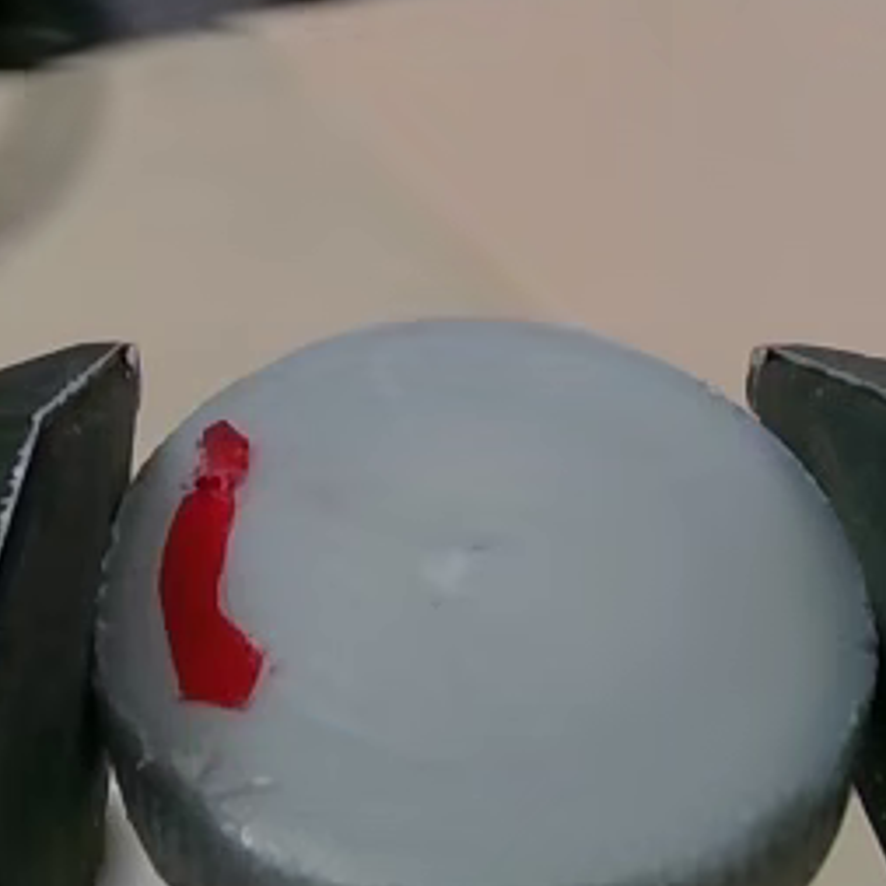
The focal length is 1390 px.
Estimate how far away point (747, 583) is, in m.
0.080
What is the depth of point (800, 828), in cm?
7.2
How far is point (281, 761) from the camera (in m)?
0.072
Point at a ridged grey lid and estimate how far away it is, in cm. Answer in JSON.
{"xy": [488, 635], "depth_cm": 7.8}
